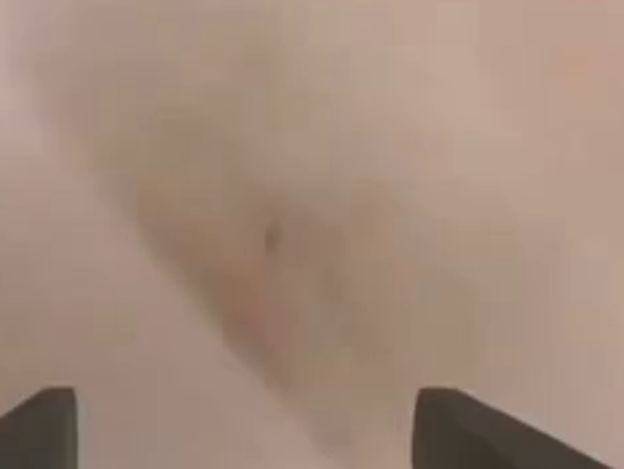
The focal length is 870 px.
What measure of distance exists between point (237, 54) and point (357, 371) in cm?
4.6

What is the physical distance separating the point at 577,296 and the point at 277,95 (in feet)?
0.165

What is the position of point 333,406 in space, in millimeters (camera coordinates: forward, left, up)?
(123, -3, -24)

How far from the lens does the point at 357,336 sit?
0.401ft

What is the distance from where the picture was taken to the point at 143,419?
0.389 ft

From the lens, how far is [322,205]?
4.66 inches

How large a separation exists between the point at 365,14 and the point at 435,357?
0.047 m

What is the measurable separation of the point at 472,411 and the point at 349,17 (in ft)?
0.169

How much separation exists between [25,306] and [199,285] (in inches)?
0.94

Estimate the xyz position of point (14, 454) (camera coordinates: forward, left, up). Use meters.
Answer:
(0.078, 0.028, -0.021)

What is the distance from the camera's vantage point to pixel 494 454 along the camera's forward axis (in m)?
0.089

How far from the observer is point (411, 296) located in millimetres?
123

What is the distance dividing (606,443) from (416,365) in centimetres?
3.1

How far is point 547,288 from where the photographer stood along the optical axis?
12.6 centimetres

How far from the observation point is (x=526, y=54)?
0.394 ft

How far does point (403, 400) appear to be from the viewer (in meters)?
0.125

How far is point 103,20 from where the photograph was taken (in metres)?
0.109

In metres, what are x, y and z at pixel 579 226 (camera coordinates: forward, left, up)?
(0.125, -0.036, 0.001)
